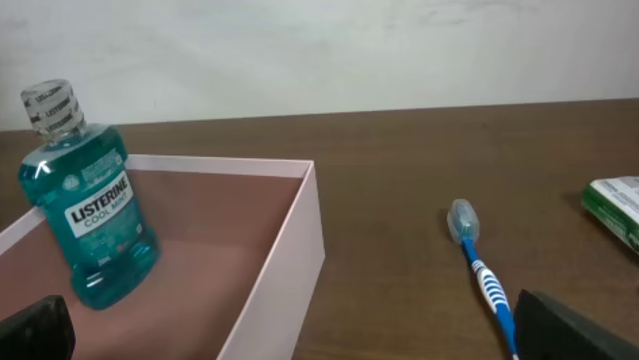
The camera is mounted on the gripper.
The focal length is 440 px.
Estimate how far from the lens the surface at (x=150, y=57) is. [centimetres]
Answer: ~62 cm
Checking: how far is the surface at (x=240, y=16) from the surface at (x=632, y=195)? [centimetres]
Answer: ~47 cm
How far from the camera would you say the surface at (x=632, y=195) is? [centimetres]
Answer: ~36 cm
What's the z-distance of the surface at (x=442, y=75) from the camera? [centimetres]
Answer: ~59 cm
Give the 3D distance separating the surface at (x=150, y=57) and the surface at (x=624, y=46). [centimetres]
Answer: ~62 cm
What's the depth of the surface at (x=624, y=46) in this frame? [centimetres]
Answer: ~55 cm
